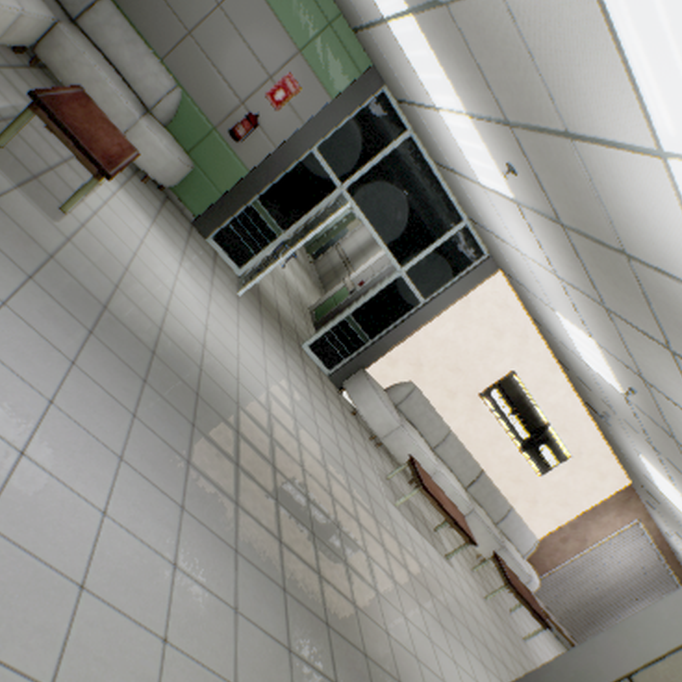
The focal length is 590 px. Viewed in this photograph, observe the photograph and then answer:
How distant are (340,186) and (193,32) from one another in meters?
2.67

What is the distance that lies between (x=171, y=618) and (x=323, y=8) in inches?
304

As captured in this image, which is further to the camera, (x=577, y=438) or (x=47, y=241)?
(x=577, y=438)

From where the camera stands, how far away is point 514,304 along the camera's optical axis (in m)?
10.1

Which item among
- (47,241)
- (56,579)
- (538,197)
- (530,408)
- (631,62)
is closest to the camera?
(56,579)

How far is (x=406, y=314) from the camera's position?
32.6ft

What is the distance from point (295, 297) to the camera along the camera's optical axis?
12.7 meters

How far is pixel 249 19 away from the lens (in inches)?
317

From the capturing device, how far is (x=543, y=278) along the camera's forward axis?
7.35 m

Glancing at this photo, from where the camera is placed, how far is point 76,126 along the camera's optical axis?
5.06 meters

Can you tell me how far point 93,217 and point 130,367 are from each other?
2.05m

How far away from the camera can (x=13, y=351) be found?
3.21 m

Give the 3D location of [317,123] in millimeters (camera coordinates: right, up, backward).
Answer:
(-334, 2939, -8599)

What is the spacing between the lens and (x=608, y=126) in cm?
350

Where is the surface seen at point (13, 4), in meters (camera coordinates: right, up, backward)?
(-2.93, 2.95, -5.62)

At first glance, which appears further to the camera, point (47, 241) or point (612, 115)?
point (47, 241)

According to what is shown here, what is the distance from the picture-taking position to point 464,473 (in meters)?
11.0

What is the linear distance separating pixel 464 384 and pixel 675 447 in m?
4.18

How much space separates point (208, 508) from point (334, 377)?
250 inches

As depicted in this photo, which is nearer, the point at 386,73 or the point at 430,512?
the point at 386,73

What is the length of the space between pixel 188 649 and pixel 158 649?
0.21 metres

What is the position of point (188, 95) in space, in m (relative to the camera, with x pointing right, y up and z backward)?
(-2.04, 3.19, -8.25)

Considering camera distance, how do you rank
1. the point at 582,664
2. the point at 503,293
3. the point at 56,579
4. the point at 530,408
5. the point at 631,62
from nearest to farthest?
the point at 56,579 < the point at 631,62 < the point at 582,664 < the point at 503,293 < the point at 530,408
